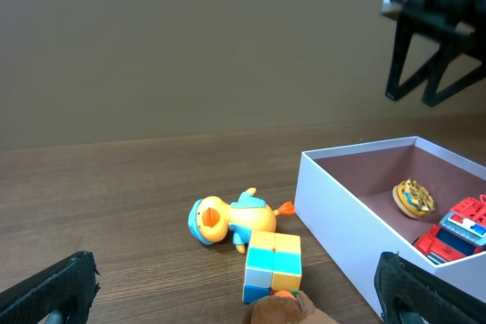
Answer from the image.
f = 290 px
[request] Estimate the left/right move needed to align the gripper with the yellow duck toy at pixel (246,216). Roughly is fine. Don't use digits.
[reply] Right by one centimetre.
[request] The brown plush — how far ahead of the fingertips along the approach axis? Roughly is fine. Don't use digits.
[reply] Seven centimetres.
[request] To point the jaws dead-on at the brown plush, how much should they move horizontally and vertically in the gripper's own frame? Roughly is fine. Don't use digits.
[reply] Right by three centimetres, then down by eleven centimetres.
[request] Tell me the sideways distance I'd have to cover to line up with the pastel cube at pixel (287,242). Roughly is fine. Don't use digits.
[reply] Right by five centimetres.
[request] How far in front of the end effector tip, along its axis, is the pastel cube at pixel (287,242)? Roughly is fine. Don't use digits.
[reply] Fifteen centimetres.
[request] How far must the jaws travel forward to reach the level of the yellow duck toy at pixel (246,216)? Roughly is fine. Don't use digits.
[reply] Twenty centimetres.
